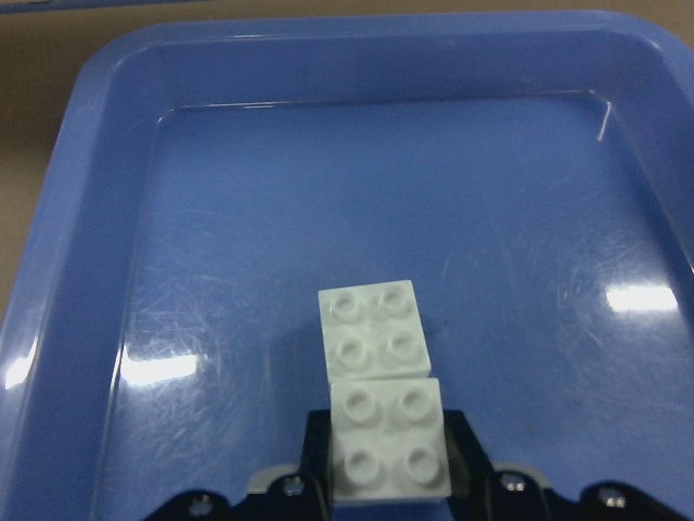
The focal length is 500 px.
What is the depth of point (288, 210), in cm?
21.1
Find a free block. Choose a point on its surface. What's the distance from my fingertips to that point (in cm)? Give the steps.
Where the fingertips would meet: at (387, 445), depth: about 16.0 cm
Free block: at (372, 331), depth: about 15.9 cm
Ahead = object depth - fingertip depth = 15.9 - 16.0 = -0.1 cm
Right of the fingertips: about -0.5 cm
Down from the fingertips: about -3.6 cm
Distance = sqrt(ahead^2 + right^2 + down^2) = sqrt((-0.1)^2 + (-0.5)^2 + (-3.6)^2) = 3.6 cm
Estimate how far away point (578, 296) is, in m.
0.19
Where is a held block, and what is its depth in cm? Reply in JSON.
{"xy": [388, 446], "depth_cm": 14.0}
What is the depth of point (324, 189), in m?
0.22
